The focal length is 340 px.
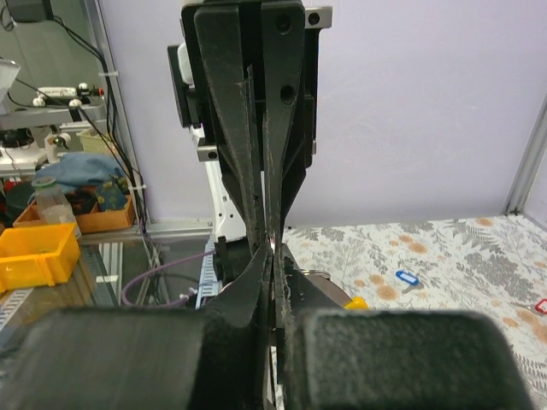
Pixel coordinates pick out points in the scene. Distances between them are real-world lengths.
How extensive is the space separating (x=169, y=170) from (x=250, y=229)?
70.6 centimetres

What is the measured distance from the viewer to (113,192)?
34.89 inches

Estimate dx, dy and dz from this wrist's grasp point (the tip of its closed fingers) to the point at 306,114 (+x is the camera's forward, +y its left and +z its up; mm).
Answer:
(49, -18, 74)

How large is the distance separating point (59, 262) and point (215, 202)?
1.201 feet

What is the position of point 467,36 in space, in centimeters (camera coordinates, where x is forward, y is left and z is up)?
(72.2, -41.8, 37.7)

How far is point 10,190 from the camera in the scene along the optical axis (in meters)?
1.188

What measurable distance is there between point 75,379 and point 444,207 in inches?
40.72

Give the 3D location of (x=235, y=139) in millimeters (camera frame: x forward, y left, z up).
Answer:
(166, 20, 34)

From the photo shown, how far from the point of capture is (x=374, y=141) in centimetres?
82.5

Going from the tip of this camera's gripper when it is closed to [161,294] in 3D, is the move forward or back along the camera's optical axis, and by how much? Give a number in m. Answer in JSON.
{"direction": "forward", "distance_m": 0.510}

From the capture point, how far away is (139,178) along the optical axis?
806 mm

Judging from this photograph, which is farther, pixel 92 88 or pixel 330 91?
pixel 92 88

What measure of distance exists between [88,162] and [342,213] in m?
0.751

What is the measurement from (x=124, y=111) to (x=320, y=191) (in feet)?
1.652

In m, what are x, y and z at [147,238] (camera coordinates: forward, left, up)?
(0.830, 0.321, -0.074)

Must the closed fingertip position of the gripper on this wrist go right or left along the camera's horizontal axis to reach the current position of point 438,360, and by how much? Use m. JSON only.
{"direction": "right", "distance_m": 0.016}

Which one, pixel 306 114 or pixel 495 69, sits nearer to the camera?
pixel 306 114

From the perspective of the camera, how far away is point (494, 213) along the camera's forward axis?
0.967 meters

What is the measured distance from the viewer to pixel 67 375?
0.100 ft

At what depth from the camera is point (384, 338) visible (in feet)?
0.107

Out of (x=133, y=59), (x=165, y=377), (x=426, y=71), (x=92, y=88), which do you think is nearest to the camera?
(x=165, y=377)

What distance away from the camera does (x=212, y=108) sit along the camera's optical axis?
0.189 metres

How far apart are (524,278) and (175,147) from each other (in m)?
0.806

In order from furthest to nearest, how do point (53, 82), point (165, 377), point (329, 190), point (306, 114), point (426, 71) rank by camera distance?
point (53, 82) > point (329, 190) > point (426, 71) > point (306, 114) > point (165, 377)

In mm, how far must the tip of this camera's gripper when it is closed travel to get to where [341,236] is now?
686

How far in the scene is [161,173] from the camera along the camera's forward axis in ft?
2.690

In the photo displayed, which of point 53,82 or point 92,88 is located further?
point 53,82
